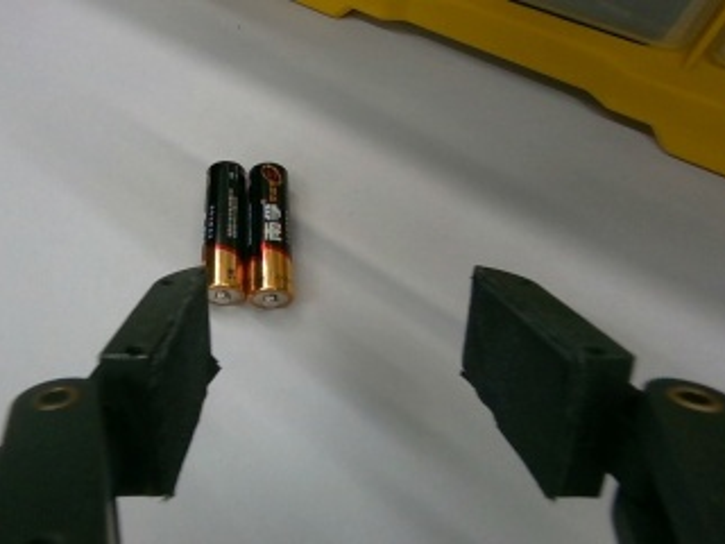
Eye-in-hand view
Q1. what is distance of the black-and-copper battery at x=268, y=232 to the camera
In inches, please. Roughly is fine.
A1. 6 inches

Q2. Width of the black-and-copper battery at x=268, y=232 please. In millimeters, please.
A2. 12 millimeters

